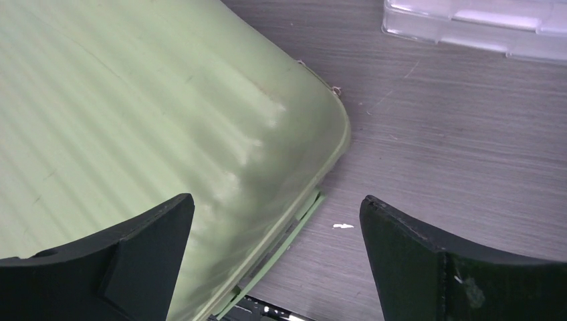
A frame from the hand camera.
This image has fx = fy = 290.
Along the camera's viewing axis, point (146,149) is 226 millimetres out.
The distance from point (446,130) to point (336,148) is 204 millimetres.
Of point (235,105) and point (41,133), the one with the larger depth is point (41,133).
Seen from the camera, point (446,130) lies at a depth of 385 millimetres.
Of the two, point (211,255) and point (336,148), the farther is point (336,148).
Measured from the camera, point (140,43) is 227 millimetres away.
